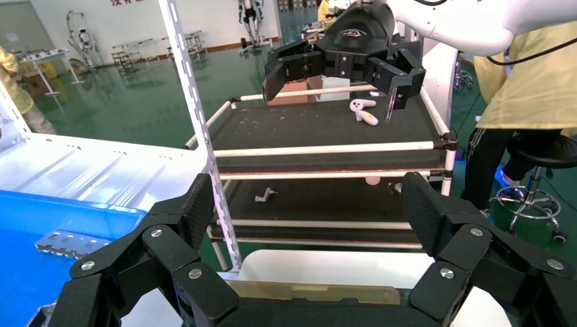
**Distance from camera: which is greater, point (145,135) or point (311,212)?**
point (145,135)

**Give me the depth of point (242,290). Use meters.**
0.67

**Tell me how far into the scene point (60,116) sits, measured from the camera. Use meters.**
3.94

